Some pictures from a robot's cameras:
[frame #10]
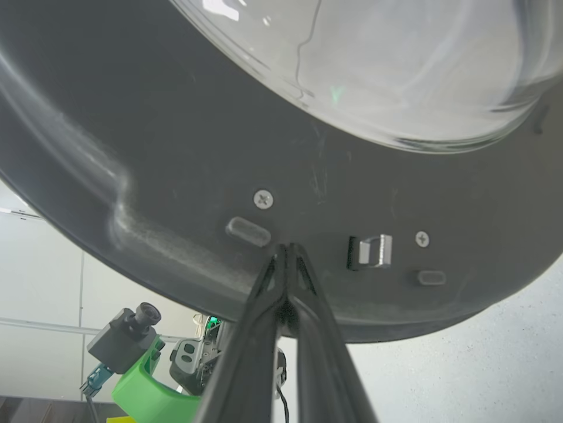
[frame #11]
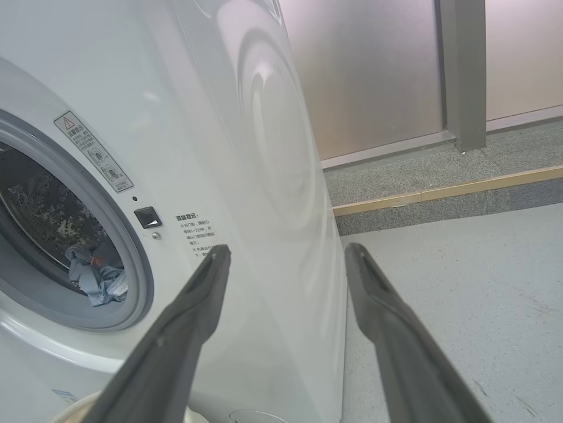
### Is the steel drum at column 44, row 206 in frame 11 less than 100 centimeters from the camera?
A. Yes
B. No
A. Yes

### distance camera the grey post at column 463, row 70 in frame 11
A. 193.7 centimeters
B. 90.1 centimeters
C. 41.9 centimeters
B. 90.1 centimeters

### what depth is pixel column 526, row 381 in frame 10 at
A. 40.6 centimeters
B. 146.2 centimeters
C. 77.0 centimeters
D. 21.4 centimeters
A. 40.6 centimeters

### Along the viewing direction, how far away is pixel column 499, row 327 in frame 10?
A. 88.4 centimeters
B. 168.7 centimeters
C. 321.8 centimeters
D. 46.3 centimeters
D. 46.3 centimeters

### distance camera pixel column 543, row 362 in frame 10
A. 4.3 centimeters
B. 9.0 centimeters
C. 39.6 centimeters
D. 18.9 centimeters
C. 39.6 centimeters

